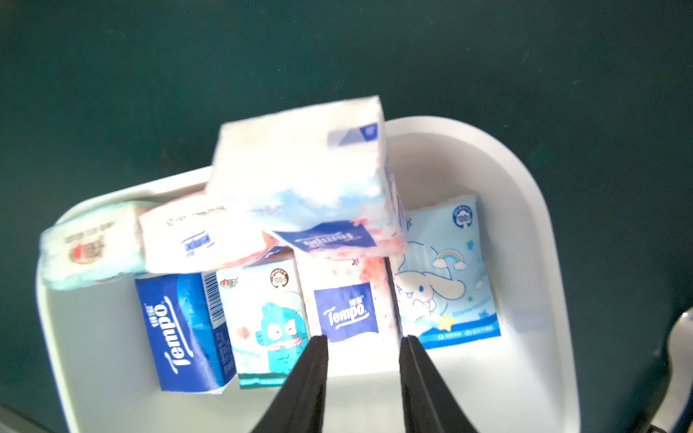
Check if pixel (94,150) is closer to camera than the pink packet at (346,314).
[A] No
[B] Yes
[A]
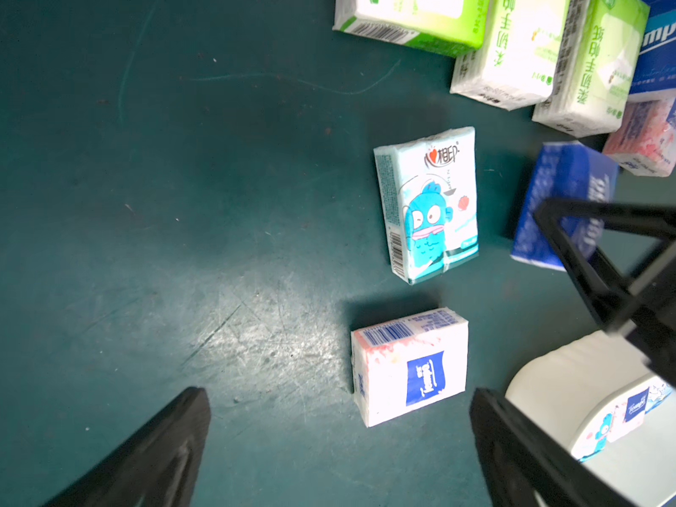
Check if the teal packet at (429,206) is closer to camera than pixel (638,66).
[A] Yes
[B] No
[A]
